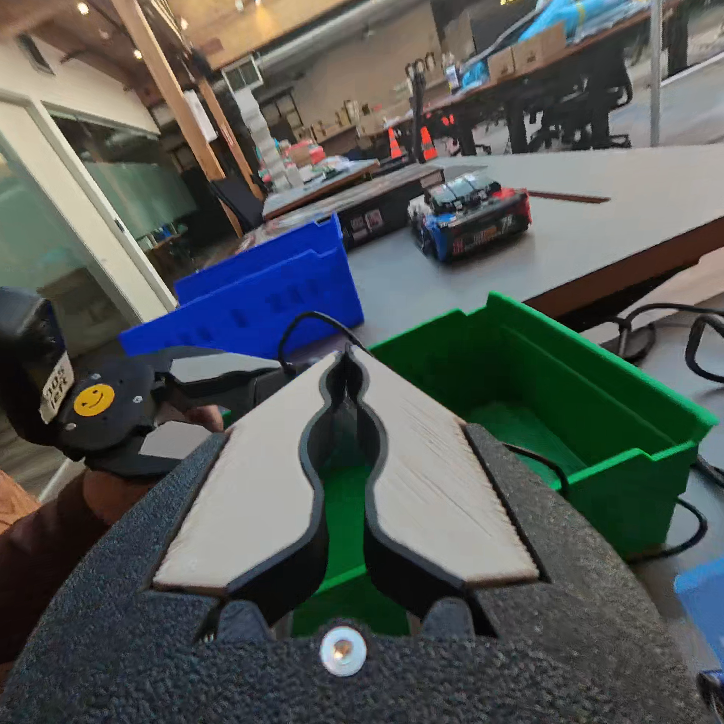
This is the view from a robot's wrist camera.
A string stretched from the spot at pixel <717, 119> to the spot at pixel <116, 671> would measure 4239 millimetres.
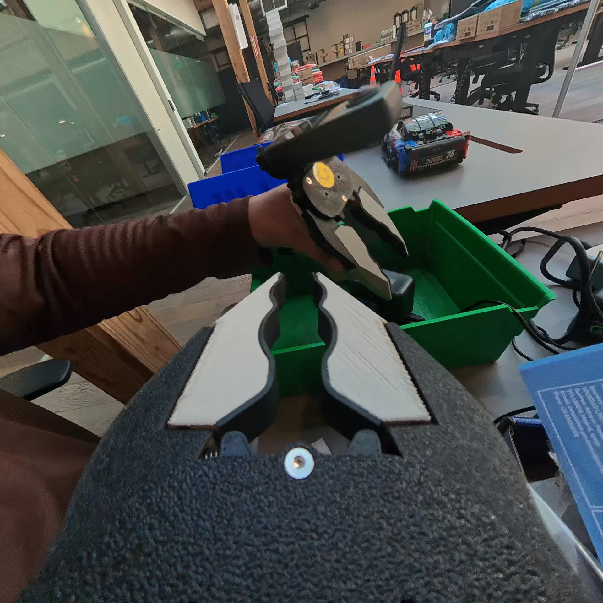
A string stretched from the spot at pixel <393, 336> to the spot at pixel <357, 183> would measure 228 millimetres.
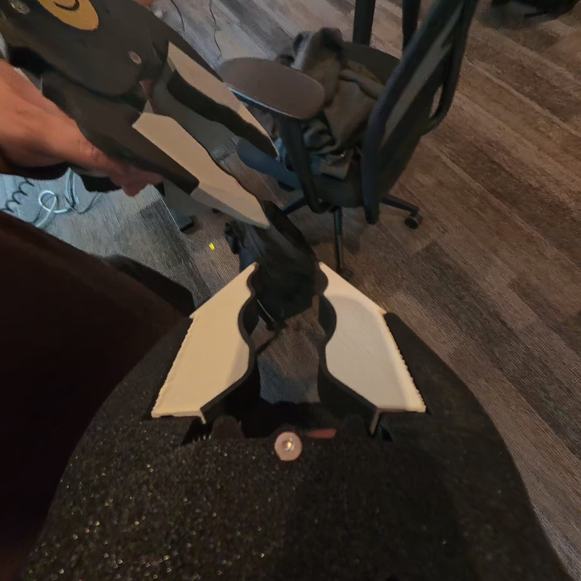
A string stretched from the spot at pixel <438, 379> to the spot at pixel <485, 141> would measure 1548 millimetres.
